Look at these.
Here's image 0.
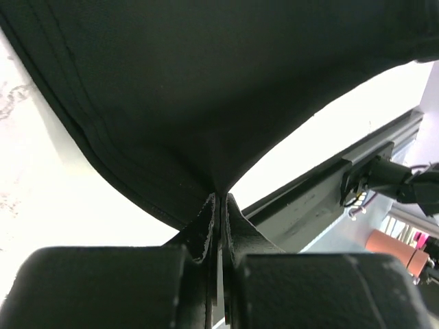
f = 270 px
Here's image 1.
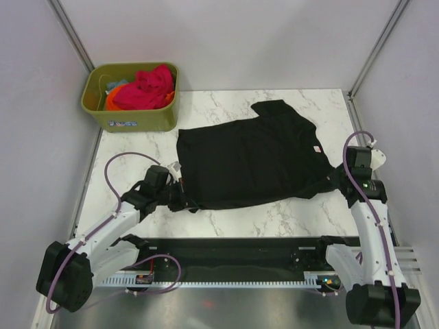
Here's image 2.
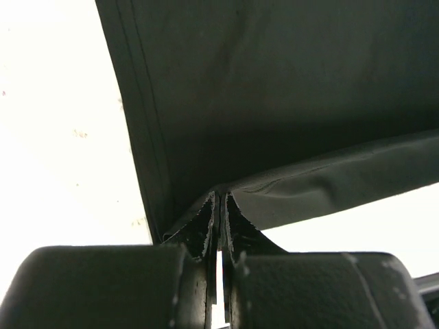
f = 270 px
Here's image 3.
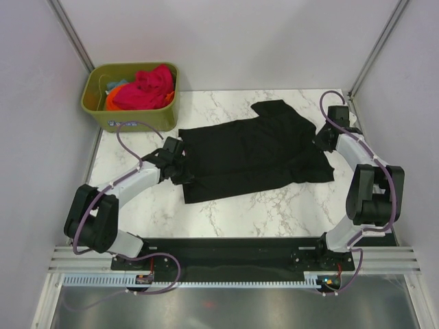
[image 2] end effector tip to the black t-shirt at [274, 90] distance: 3.3 inches
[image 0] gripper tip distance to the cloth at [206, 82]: 3.5 inches
